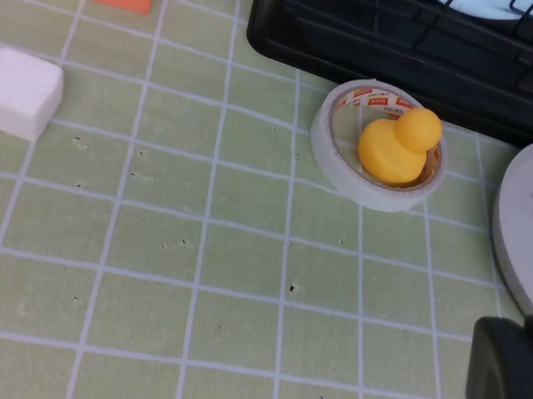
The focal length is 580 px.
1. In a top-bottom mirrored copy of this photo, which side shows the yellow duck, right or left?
right
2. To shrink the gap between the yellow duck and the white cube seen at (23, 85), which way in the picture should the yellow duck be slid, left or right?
left
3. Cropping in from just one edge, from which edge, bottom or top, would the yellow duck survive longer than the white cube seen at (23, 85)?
top
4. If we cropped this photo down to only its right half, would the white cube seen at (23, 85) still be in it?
no
